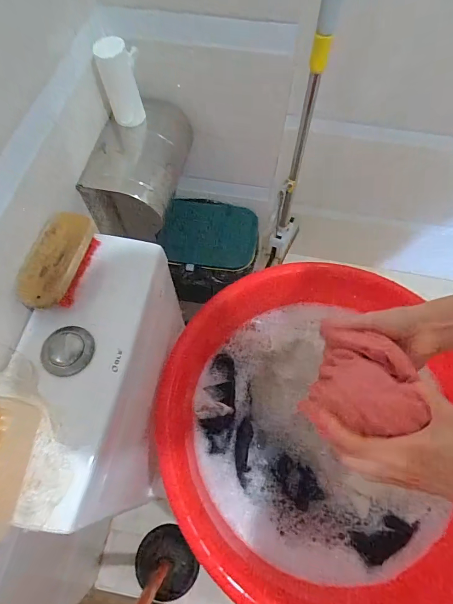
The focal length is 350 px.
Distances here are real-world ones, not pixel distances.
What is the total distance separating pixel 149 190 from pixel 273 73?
0.839ft

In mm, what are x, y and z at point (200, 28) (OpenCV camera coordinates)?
(-36, -379, 482)

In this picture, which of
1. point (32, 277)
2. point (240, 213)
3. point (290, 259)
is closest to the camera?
point (32, 277)

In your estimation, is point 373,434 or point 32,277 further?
point 32,277

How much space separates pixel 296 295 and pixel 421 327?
29.6 centimetres

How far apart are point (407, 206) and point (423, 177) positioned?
0.114 m

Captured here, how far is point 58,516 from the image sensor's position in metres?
0.334

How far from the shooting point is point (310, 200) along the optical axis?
41.86 inches

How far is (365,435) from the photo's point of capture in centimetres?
28.7

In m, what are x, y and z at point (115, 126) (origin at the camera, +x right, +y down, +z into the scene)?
(-0.171, -0.270, 0.534)

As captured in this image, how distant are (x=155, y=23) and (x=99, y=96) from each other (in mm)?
123

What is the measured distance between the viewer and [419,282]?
4.546ft

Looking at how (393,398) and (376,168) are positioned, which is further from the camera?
(376,168)

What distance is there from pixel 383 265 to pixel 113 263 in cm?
116.2

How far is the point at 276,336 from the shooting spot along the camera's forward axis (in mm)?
655

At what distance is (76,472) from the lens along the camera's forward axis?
352mm

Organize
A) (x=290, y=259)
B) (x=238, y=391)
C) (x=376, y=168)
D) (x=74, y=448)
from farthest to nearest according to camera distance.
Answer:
(x=290, y=259), (x=376, y=168), (x=238, y=391), (x=74, y=448)

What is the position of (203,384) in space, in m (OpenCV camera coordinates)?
(-0.040, 0.142, 0.599)

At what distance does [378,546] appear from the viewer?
51.6 centimetres

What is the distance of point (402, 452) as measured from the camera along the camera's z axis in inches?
10.82

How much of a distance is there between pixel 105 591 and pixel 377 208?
4.278ft

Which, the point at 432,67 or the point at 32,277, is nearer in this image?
the point at 32,277

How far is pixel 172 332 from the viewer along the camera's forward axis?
1.980 ft
